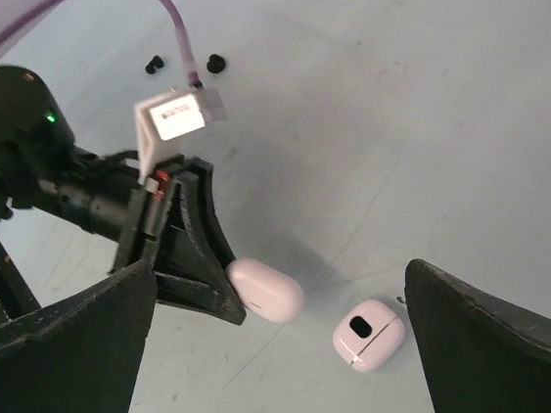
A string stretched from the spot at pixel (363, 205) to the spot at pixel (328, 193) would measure 3.7 cm.
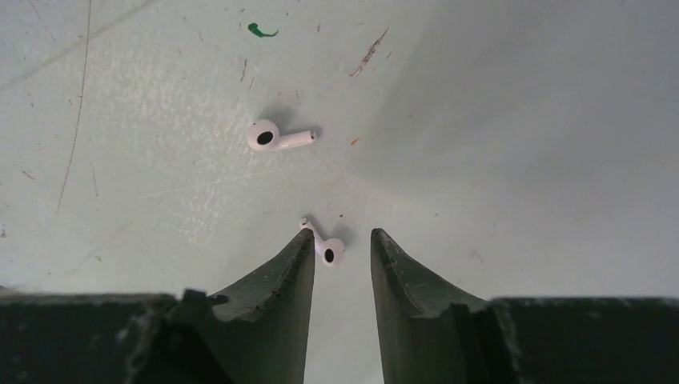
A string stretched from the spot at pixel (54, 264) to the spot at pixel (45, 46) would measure 15.0 cm.
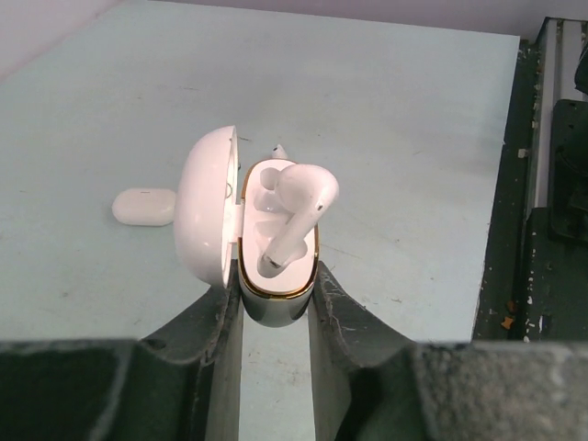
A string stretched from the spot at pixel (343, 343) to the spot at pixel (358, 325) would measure 1.3 cm.
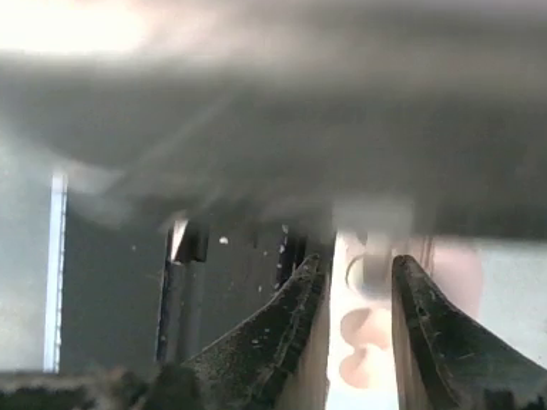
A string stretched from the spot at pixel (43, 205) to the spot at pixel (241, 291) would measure 11.5 cm.
